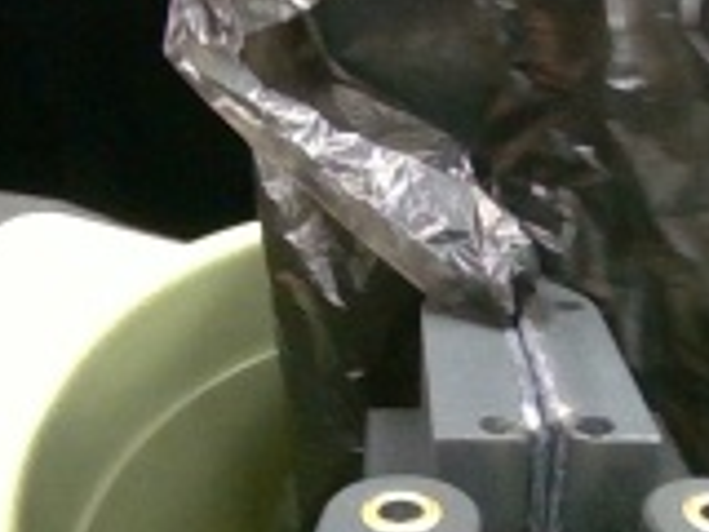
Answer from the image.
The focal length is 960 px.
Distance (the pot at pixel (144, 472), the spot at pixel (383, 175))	11.3 cm
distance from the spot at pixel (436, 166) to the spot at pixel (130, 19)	149.2 cm
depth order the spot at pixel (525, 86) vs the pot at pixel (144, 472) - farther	the pot at pixel (144, 472)
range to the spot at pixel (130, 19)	151.6 cm
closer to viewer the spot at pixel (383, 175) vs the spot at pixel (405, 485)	the spot at pixel (405, 485)
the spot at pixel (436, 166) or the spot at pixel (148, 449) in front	the spot at pixel (436, 166)
